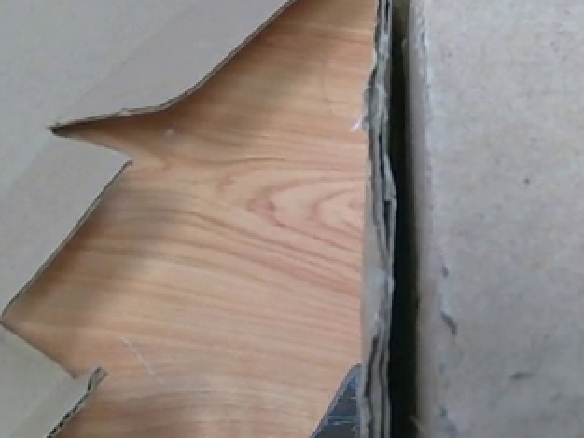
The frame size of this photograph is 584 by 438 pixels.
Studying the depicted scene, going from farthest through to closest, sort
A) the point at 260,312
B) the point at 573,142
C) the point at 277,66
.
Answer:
the point at 277,66, the point at 260,312, the point at 573,142

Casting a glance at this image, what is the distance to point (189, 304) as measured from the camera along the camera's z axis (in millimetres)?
253

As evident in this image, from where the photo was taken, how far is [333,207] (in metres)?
0.270

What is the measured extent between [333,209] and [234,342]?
5.6cm

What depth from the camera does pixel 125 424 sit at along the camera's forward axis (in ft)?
0.767

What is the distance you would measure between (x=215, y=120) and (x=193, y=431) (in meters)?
0.110

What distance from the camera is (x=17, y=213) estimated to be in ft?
0.822

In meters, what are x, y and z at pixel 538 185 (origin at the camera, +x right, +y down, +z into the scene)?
(0.017, -0.002, 0.055)

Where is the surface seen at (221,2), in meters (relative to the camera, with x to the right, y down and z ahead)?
(-0.023, -0.075, 0.296)

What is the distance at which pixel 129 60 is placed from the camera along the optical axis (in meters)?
0.295

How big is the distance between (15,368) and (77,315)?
23mm

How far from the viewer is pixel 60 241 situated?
8.67 inches

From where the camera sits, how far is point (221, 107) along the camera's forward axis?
29.2 cm

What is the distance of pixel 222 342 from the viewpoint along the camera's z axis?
9.70 inches

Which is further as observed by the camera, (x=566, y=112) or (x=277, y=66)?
(x=277, y=66)

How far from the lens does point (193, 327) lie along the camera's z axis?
249 mm

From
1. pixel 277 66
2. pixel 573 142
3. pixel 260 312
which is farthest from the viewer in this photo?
pixel 277 66

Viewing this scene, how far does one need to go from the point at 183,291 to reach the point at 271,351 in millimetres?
34

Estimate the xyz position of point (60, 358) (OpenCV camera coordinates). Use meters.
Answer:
(-0.067, 0.042, 0.245)

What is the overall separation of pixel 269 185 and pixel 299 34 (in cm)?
6.7

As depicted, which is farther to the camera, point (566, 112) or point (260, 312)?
point (260, 312)

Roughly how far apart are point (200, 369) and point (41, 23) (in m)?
0.144
